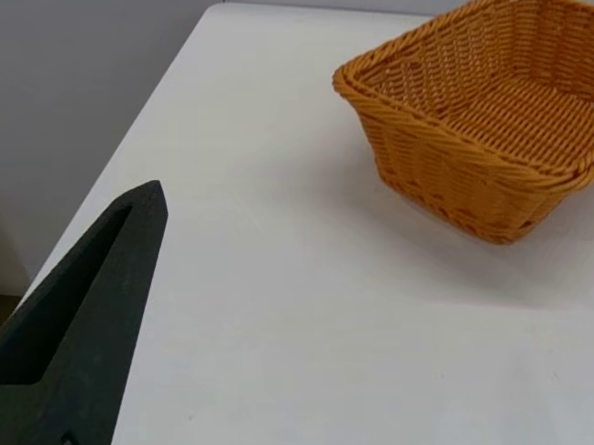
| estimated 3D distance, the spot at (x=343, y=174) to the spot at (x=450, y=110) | 129 mm. |
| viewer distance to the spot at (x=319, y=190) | 453 mm. |
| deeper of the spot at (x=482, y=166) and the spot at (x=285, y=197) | The spot at (x=285, y=197). |
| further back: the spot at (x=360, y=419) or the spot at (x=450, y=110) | The spot at (x=450, y=110). |
